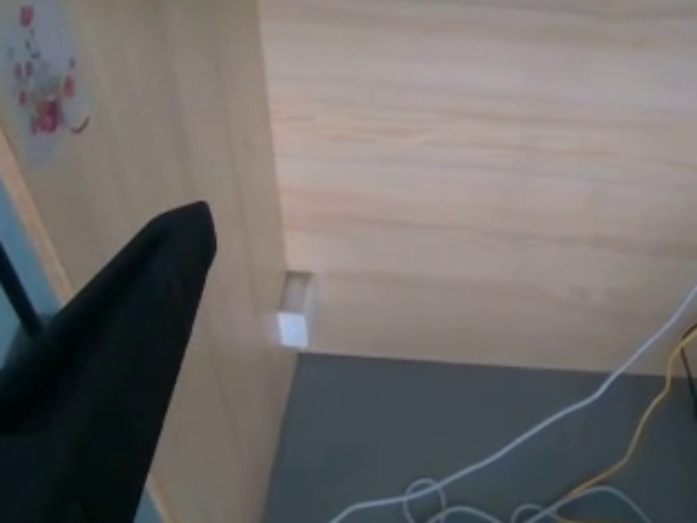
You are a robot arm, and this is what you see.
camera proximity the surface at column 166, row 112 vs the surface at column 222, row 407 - the surface at column 166, row 112
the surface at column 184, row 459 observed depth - 71.1 centimetres
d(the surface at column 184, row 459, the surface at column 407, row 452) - 51.0 centimetres
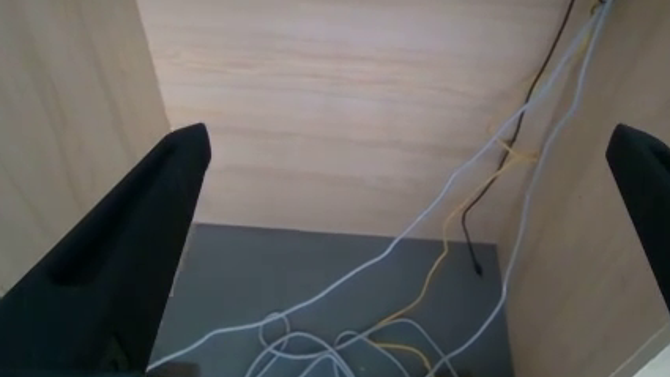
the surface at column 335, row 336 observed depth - 111.7 centimetres
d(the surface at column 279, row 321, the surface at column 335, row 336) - 12.3 centimetres
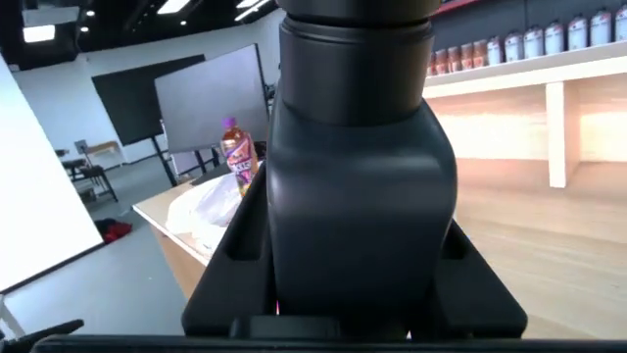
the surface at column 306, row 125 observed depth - 6.8 centimetres
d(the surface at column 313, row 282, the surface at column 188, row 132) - 114.2 centimetres
